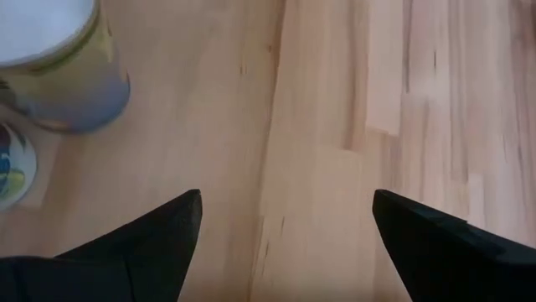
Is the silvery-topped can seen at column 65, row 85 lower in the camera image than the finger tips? no
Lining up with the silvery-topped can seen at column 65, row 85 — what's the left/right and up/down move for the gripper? 100 millimeters left and 42 millimeters up
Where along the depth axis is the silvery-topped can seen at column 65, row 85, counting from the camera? 119 millimeters
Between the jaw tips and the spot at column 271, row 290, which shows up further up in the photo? the jaw tips
